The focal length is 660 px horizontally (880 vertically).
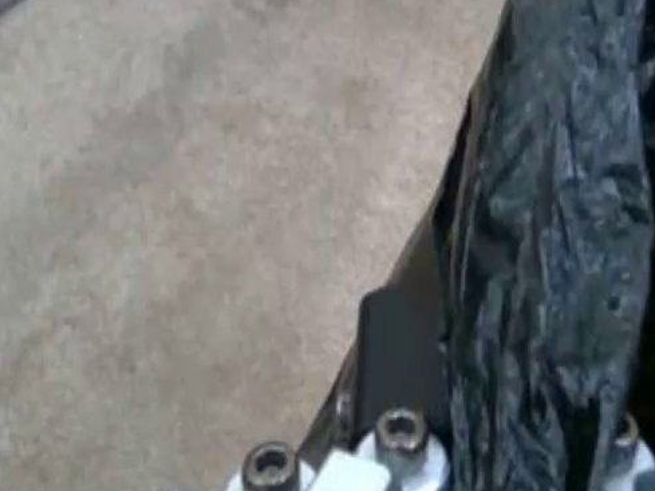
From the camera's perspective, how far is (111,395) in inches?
17.23

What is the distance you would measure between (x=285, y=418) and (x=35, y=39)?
35.1 centimetres

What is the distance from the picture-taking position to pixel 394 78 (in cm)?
69.2

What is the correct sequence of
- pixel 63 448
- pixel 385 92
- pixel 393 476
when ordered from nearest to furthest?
pixel 393 476, pixel 63 448, pixel 385 92

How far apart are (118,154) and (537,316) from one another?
50.3 centimetres

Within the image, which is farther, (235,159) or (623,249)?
(235,159)

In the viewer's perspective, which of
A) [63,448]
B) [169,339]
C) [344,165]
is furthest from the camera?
[344,165]

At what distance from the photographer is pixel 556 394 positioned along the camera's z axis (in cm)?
9.1

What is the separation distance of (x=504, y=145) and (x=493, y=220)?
0.034 ft

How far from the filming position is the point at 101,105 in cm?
57.9

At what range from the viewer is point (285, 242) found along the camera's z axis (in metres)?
0.539

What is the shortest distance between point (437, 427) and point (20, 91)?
54.7cm

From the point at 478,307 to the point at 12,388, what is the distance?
15.56 inches

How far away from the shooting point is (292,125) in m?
0.618

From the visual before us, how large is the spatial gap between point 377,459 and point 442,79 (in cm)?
64.3

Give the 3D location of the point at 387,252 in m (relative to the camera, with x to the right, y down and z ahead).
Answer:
(0.052, 0.005, 0.556)

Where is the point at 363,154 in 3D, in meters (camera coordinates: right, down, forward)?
(0.036, -0.064, 0.619)

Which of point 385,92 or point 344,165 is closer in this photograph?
point 344,165

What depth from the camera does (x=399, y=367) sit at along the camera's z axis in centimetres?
11.1

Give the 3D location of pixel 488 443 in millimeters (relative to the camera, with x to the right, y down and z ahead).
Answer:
(23, 22, 92)

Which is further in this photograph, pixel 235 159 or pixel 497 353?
pixel 235 159

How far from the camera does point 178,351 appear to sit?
0.465m

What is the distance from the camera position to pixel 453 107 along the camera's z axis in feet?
2.247
